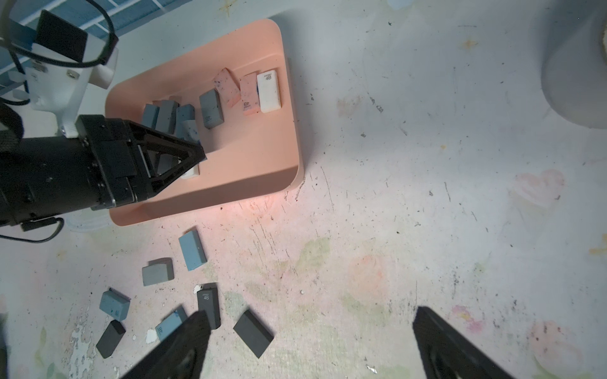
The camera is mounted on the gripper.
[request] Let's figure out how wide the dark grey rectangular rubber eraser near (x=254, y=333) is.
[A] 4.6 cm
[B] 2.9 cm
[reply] B
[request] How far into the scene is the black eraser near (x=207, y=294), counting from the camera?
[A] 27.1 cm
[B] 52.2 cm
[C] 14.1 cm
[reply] A
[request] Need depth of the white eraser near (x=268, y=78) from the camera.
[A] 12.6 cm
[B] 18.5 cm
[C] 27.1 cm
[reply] C
